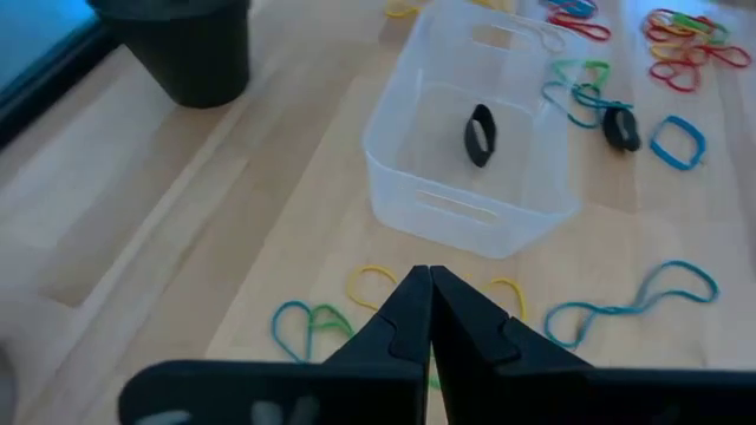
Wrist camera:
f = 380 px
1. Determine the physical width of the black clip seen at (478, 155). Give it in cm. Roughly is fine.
3
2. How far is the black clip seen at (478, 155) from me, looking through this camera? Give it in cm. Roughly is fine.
33
